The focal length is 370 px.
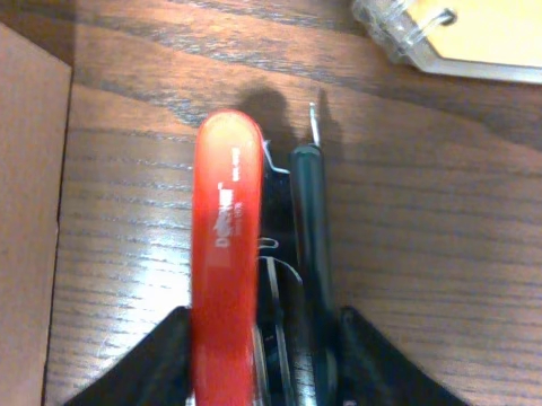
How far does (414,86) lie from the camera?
10.2 centimetres

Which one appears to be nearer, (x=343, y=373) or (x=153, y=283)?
(x=343, y=373)

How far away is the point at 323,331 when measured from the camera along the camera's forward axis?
0.09 meters

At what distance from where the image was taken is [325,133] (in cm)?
10.3

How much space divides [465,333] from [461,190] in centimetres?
4.0

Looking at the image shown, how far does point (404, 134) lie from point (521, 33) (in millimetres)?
35

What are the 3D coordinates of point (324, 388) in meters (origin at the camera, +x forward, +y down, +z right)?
(0.088, 0.045, 0.013)

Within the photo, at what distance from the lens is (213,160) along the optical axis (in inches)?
3.12

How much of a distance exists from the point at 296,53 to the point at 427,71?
0.04 metres

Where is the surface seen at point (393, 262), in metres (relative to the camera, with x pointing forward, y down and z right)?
(0.103, 0.016, 0.034)

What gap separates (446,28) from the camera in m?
0.09

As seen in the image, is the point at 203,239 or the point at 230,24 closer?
the point at 203,239

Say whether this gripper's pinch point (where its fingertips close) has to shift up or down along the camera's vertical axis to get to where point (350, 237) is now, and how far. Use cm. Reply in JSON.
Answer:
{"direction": "up", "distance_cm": 2.5}

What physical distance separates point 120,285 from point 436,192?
9.4 centimetres

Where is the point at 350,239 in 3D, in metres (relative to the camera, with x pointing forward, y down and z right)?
(0.104, 0.010, 0.022)

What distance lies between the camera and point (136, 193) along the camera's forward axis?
0.347ft

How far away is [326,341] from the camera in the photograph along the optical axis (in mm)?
90

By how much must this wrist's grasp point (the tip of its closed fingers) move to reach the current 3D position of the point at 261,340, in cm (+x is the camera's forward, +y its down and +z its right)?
(0.4, 0.3, 0.1)

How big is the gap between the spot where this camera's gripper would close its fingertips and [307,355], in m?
0.02

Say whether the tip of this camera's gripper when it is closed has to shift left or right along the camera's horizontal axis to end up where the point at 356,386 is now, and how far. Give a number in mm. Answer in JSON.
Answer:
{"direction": "right", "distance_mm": 17}

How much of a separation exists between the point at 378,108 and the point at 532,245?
2.20 inches

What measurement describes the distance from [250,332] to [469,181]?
0.235 ft

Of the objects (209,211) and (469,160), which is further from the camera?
(469,160)

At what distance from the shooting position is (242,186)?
79 millimetres

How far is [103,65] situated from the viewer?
0.11 meters
